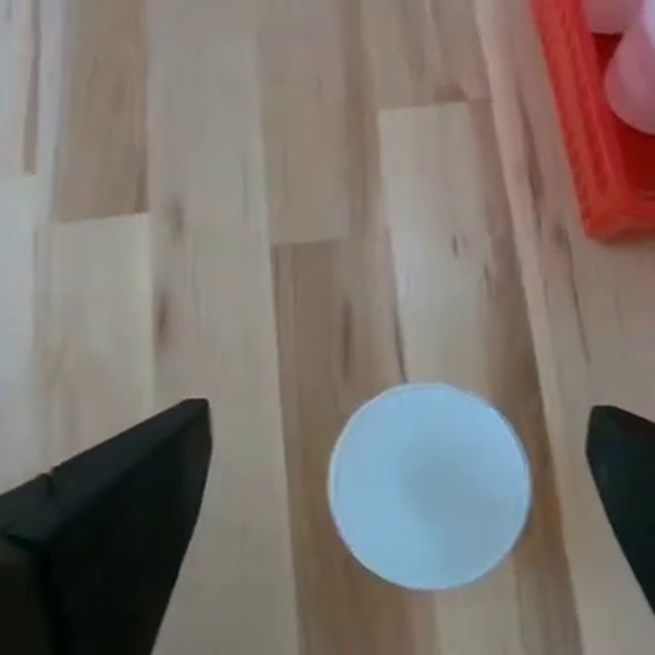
- Which horizontal and vertical shift centers the end effector on the white cap @ (430,488)? (in centimeters) Use signs: + is right and up.
= [0.6, -2.1]
- Determine the axial distance between the fingertips and the white cap @ (430,488). (in centimeters)
= 1.4
